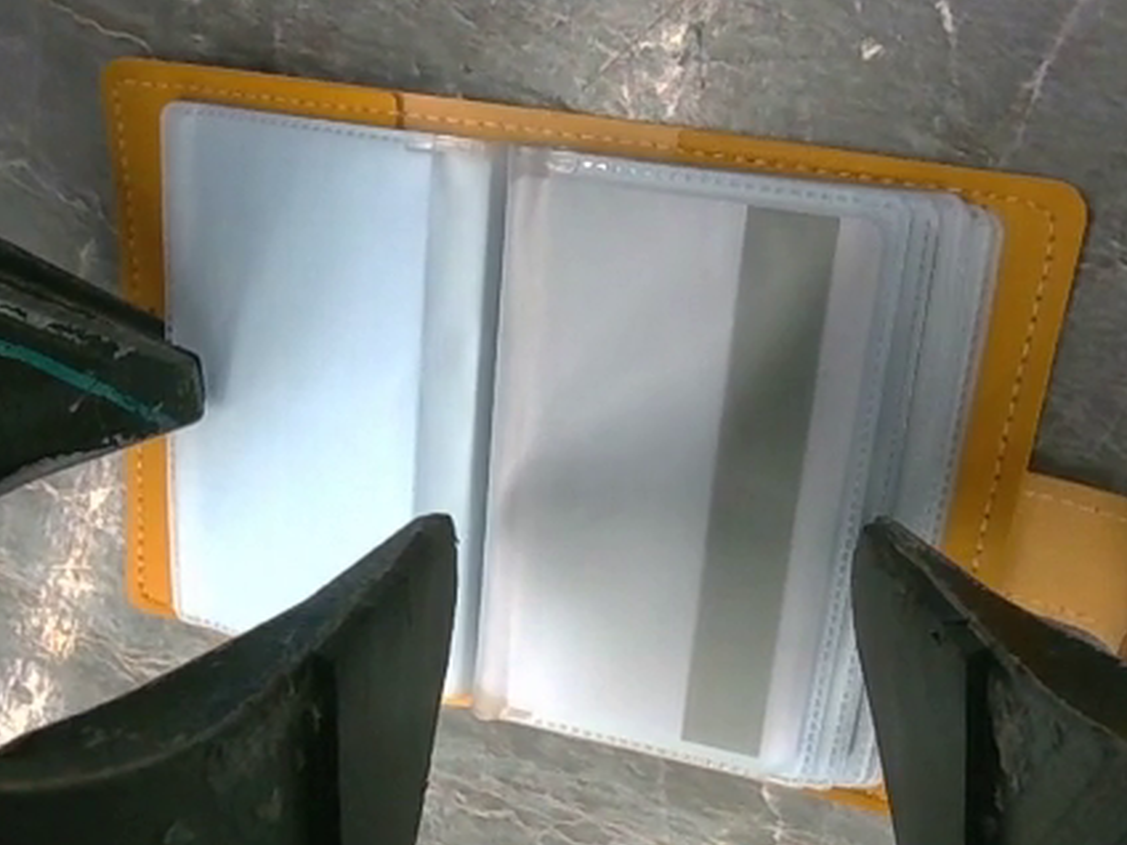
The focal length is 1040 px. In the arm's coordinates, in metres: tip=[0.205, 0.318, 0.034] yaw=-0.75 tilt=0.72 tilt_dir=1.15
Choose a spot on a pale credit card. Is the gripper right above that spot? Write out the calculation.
Pale credit card: at (671, 458)
Where the gripper would land: (674, 516)
Error right in the picture ≈ 0.000 m
Error up in the picture ≈ 0.009 m
Picture right, in the arm's axes = (cos(yaw), sin(yaw)) = (cos(-0.75), sin(-0.75)) = (0.732, -0.682)
Picture up, in the arm's axes = (-sin(yaw), cos(yaw)) = (0.682, 0.732)
Move = error right * picture right + error up * picture up = 0.000 * (0.732, -0.682) + 0.009 * (0.682, 0.732) = (0.006, 0.007) m
Target = tip + move = (0.205, 0.318) + (0.006, 0.007) = (0.211, 0.325) m
Distance to move = sqrt(0.006^2 + 0.007^2) = 0.009 m
Lined up (within 0.02 m)? 0.009 < 0.02, so yes
